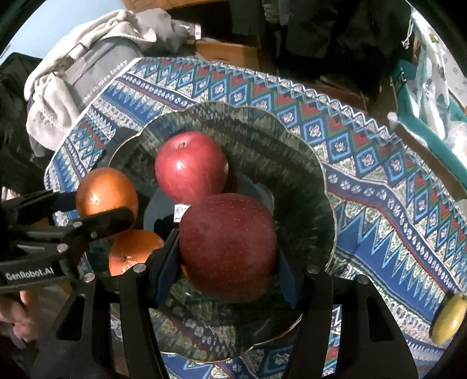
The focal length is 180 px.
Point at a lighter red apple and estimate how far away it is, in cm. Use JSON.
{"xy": [191, 166], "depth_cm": 14.4}
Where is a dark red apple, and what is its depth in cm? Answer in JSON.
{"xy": [228, 245], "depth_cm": 8.9}
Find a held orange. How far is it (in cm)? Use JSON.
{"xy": [106, 194], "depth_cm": 11.7}
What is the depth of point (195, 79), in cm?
24.8
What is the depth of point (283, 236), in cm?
10.2
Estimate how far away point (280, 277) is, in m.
0.09
